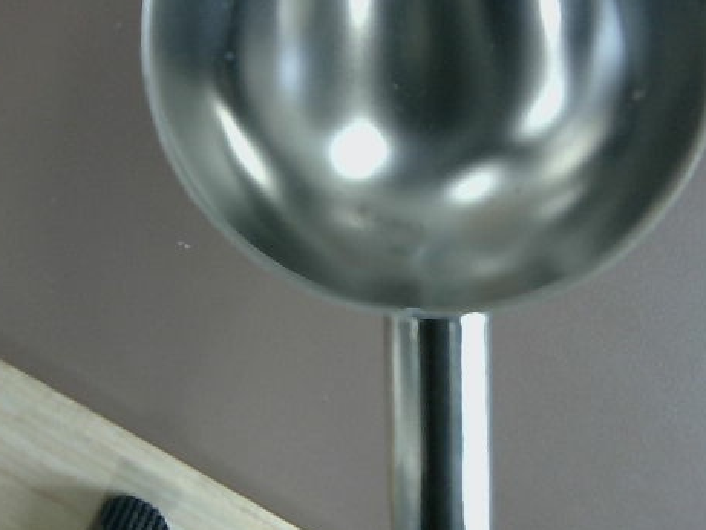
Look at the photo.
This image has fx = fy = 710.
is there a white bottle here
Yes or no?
No

